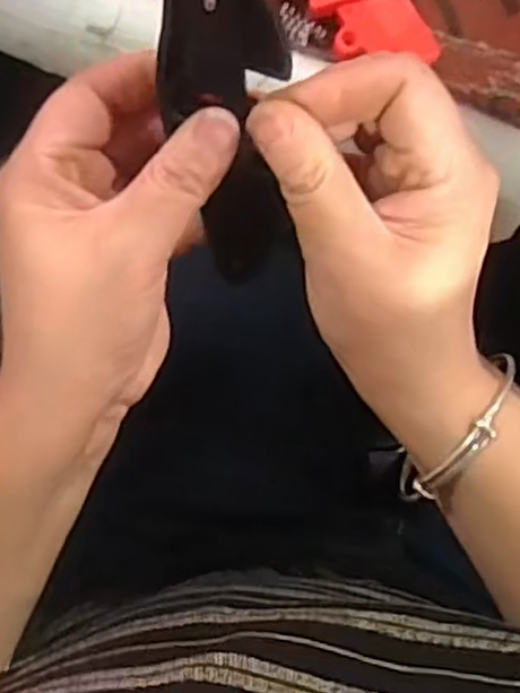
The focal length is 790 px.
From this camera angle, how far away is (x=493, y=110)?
34.1 centimetres

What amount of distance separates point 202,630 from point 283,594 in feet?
0.130

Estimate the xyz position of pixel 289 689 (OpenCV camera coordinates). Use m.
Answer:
(0.008, 0.098, 0.231)

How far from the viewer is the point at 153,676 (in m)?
0.221

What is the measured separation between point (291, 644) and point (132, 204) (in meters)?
0.143

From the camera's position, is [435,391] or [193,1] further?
[435,391]

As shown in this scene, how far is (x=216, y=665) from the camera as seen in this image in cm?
22.4

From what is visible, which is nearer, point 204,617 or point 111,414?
point 204,617

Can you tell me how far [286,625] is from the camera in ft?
0.792

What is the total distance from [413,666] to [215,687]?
62mm

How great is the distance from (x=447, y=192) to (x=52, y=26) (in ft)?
0.603

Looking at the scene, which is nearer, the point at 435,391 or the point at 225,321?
the point at 435,391

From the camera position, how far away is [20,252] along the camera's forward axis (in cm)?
25.1

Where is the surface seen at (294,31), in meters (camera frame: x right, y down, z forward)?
(0.014, -0.131, 0.329)

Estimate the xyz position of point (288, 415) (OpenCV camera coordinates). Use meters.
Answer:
(0.016, 0.039, 0.460)

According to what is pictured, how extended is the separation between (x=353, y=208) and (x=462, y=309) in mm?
52

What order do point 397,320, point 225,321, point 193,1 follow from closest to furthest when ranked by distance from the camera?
point 193,1 → point 397,320 → point 225,321

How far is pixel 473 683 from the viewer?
24.3cm

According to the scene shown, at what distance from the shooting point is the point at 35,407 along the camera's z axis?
25.3 centimetres

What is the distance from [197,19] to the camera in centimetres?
23.6

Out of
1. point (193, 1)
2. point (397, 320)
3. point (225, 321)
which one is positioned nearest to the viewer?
point (193, 1)

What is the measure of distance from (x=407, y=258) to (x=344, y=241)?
0.067 feet

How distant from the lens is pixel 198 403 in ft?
1.519
